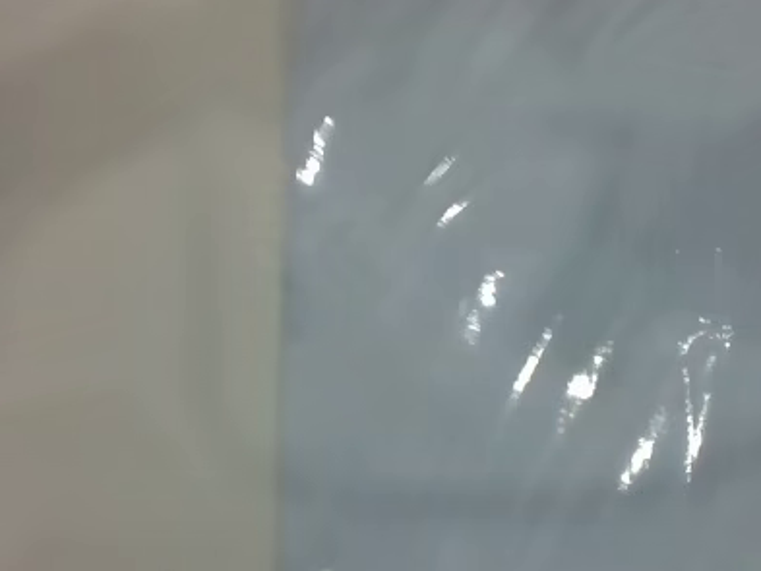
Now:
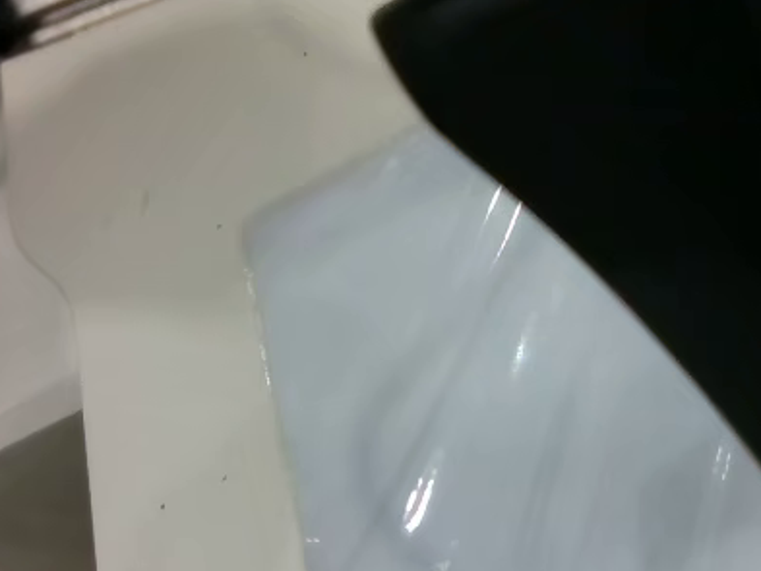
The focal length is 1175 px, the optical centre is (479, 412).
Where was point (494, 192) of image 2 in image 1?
[230, 223]
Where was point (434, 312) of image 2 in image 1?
[186, 364]
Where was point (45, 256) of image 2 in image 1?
out of view
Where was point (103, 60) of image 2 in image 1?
out of view
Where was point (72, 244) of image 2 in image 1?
out of view
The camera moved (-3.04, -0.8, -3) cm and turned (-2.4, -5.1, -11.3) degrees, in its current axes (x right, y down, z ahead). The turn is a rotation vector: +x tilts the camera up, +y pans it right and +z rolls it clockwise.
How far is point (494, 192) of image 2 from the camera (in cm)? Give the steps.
Same point in image 1: (230, 223)
Lens distortion: small
Without the rotation = (230, 223) rotated by (2.4, 5.1, 11.3) degrees = (381, 140)
Disparity in x = 381 - 494 = -113 px
Pixels from centre = 381 - 479 = -98 px
Depth = (focal length * move right - pixels from centre * move ahead) / disparity = (1175 * (-3.04) - (-98) * (-3)) / (-113) = (-3572 - 294) / (-113) = -3866 / (-113) = 34.2 cm
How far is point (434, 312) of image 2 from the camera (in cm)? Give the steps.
Same point in image 1: (186, 364)
Lens distortion: small
Without the rotation = (186, 364) rotated by (2.4, 5.1, 11.3) degrees = (313, 271)
Disparity in x = 313 - 434 = -121 px
Pixels from centre = 313 - 479 = -166 px
Depth = (focal length * move right - pixels from centre * move ahead) / disparity = (1175 * (-3.04) - (-166) * (-3)) / (-121) = (-3572 - 498) / (-121) = -4070 / (-121) = 33.6 cm
